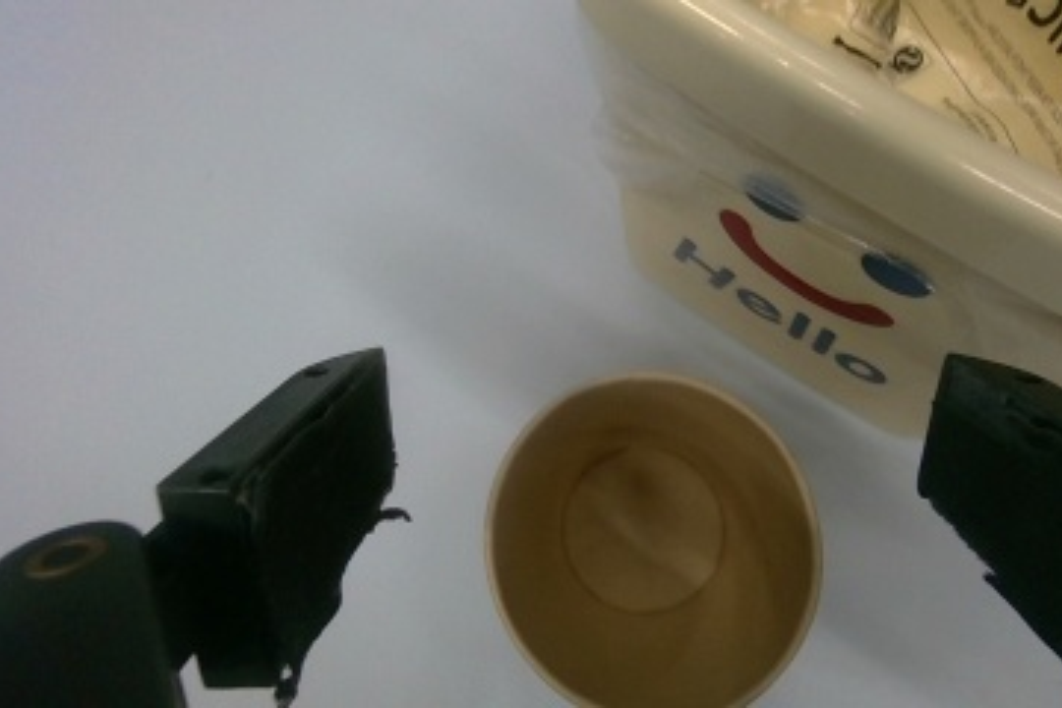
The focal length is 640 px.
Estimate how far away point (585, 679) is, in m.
0.140
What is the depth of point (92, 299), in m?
0.247
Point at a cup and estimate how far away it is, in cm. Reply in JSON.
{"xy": [656, 553], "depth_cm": 21.3}
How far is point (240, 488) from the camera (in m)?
0.062
